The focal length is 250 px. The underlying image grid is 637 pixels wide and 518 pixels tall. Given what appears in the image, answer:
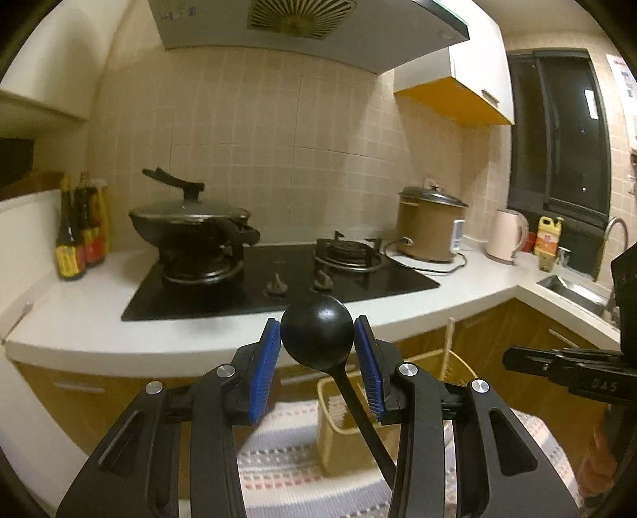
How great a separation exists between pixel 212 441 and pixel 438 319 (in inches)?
20.66

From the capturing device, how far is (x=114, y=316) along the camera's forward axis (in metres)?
0.326

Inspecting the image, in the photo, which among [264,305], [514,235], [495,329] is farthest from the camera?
[514,235]

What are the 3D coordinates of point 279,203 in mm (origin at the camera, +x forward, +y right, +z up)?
(868, -141, 222)

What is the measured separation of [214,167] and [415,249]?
0.750m

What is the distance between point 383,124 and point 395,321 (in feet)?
2.829

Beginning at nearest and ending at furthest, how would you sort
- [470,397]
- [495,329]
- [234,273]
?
[470,397]
[234,273]
[495,329]

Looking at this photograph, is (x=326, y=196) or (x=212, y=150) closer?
(x=212, y=150)

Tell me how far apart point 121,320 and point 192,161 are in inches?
23.27

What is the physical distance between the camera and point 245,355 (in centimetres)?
9.3

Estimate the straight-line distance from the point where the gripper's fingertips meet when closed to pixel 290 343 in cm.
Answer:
1.9

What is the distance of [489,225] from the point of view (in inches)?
43.30

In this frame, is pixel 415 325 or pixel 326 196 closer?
pixel 415 325

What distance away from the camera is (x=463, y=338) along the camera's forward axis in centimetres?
59.9

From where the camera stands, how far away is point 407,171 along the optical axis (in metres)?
1.026

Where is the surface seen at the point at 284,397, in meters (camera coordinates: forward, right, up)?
(0.383, -0.060, -0.233)

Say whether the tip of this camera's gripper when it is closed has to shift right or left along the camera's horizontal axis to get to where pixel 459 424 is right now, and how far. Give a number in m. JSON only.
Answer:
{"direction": "right", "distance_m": 0.049}

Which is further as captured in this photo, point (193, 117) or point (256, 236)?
point (193, 117)

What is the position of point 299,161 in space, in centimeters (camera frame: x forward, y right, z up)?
(84.3, -6.7, 37.7)

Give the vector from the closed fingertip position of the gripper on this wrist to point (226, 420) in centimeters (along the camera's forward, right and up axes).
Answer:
(-7.0, -2.8, -1.4)

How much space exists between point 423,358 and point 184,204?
51.5cm

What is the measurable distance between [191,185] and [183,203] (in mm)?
73

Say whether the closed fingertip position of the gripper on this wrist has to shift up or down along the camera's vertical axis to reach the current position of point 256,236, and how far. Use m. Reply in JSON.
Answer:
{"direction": "up", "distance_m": 0.070}

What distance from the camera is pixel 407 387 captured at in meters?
0.072

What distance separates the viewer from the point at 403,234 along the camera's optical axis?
83.6 centimetres

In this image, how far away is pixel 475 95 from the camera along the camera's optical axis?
640mm

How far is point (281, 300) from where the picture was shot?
0.456 m
